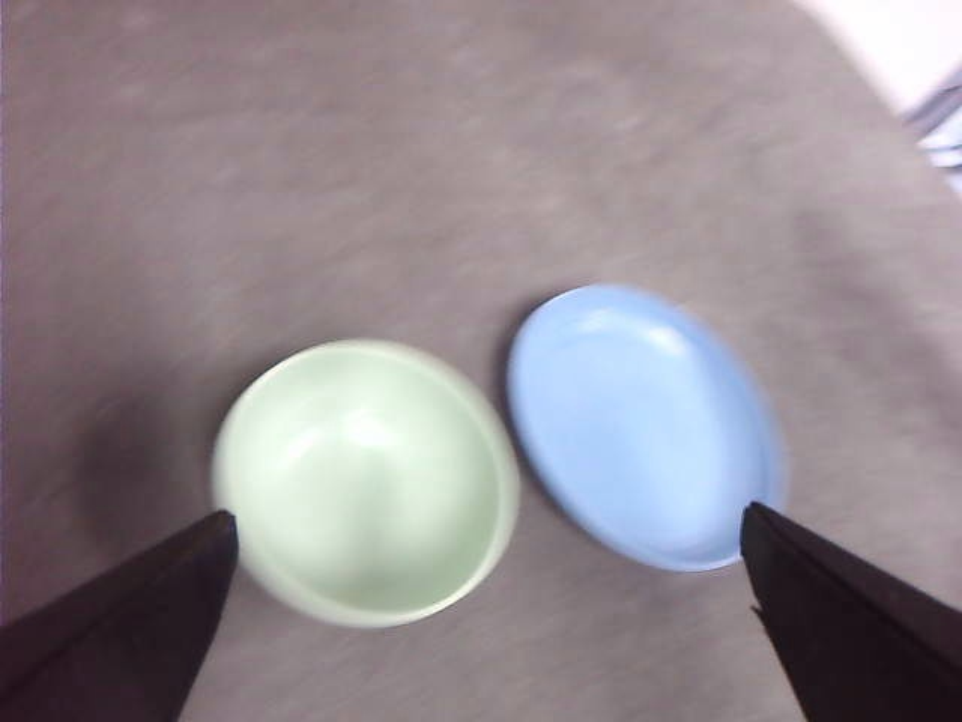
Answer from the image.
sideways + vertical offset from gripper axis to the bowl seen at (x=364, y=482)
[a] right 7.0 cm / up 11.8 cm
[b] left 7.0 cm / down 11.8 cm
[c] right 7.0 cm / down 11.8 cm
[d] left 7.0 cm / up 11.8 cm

b

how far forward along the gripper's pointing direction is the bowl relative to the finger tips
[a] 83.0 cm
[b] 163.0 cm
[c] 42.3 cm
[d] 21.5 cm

d

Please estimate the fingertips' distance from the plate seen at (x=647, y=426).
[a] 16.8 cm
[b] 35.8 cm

b

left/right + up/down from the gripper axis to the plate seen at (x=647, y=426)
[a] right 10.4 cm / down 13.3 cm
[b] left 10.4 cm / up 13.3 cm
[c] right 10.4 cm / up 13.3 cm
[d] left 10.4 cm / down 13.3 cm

a

